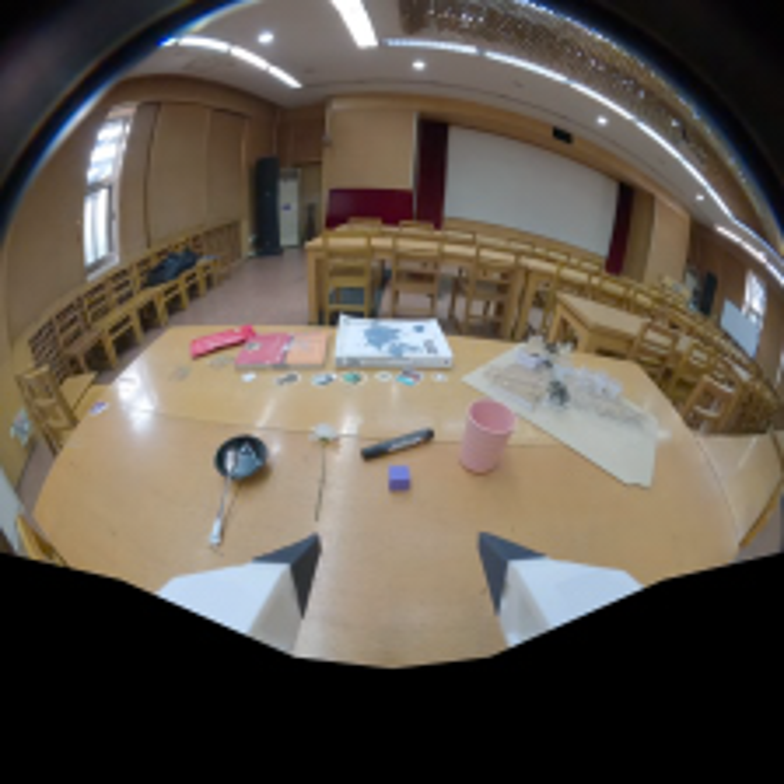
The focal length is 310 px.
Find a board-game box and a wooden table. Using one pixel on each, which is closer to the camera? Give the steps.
Board-game box: at (393, 341), depth ≈ 78.6 cm
Wooden table: at (159, 474), depth ≈ 41.5 cm
Compare the depths: 41.5 < 78.6
Closer: wooden table
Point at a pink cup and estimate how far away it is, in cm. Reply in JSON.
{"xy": [488, 435], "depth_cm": 43.4}
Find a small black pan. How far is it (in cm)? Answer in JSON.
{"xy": [239, 463], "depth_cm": 44.9}
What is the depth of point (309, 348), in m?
0.761
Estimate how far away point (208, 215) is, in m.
3.417
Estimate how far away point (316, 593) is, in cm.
31.3
